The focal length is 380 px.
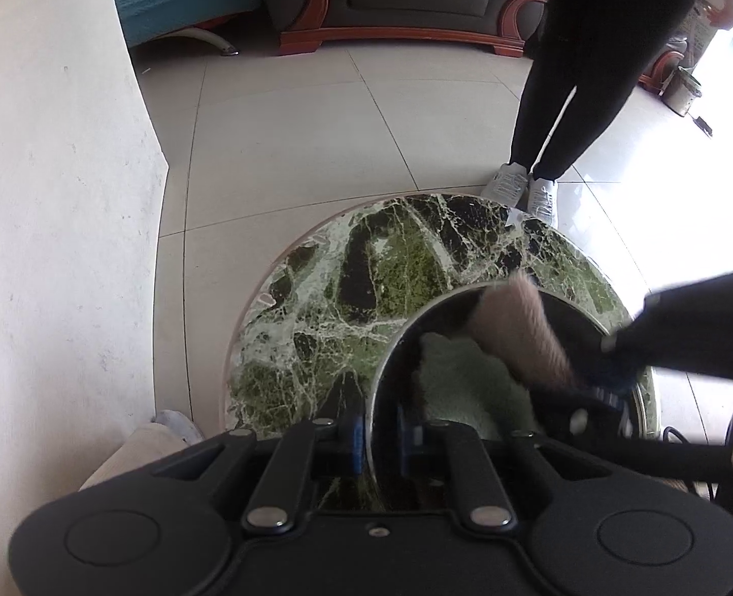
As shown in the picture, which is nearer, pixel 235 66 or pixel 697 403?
pixel 697 403

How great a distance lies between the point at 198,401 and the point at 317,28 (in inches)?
58.12

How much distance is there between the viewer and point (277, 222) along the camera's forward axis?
915 millimetres

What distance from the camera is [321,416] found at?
0.197 meters

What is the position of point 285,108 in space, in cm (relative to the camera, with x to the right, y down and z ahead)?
(-28.1, -64.9, 115.7)

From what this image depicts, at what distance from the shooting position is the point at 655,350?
116 millimetres

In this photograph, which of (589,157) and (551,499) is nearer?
(551,499)

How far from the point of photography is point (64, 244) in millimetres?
425

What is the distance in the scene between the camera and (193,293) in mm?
803

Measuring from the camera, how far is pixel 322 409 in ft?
0.654

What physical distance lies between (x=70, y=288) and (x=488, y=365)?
57.0 centimetres

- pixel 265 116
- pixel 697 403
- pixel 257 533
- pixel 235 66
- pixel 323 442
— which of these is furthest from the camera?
pixel 235 66

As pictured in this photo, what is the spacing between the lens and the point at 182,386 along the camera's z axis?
2.296ft

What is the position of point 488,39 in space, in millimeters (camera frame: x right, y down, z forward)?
(571, -1256, 1440)

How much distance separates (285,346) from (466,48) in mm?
1895

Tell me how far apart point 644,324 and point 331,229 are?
20.0 centimetres

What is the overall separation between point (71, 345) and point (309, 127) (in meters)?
0.951

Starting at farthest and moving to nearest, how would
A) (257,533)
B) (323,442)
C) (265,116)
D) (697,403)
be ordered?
(265,116)
(697,403)
(323,442)
(257,533)

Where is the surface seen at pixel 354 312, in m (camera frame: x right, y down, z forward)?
(-0.007, 0.009, 0.229)

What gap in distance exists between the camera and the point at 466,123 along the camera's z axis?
1183 mm

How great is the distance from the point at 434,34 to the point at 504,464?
182.8cm

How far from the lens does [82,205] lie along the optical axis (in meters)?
0.487

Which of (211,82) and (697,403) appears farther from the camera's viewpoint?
(211,82)
